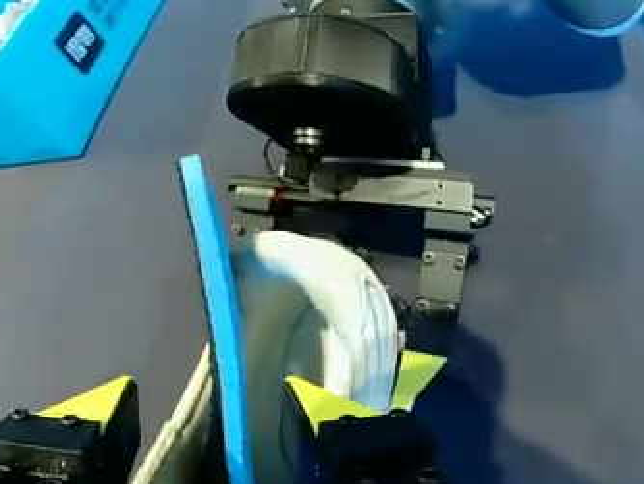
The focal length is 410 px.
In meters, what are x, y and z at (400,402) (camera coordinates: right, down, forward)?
(0.035, 0.065, 0.158)

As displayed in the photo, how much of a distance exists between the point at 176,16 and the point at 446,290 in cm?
45.3

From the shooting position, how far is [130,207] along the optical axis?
308mm

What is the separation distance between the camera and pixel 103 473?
0.071 meters

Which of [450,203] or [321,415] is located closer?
[321,415]

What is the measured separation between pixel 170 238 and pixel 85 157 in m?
0.162

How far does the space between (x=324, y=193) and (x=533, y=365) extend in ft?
0.493

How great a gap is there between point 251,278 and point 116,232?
0.220 metres

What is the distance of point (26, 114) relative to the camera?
286 mm

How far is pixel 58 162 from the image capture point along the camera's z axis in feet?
1.183

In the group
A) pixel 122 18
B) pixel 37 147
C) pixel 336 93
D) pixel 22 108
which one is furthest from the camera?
pixel 122 18

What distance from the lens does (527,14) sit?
0.989 feet

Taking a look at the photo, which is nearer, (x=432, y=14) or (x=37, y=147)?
(x=432, y=14)

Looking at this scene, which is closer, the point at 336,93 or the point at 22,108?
the point at 336,93

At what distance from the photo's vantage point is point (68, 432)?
6.8 cm

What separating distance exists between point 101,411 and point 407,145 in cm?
14.2

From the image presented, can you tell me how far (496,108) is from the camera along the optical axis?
27.1 centimetres

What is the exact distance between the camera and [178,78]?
367mm

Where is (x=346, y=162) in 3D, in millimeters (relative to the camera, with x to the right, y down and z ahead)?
(11, -34, 179)

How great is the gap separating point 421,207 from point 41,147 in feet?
1.236

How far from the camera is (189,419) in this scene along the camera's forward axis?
0.453 feet

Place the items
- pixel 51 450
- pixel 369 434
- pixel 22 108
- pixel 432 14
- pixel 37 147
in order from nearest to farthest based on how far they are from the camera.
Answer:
pixel 51 450
pixel 369 434
pixel 432 14
pixel 22 108
pixel 37 147

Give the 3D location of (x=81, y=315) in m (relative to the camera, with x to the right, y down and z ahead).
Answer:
(-0.183, 0.060, 0.274)
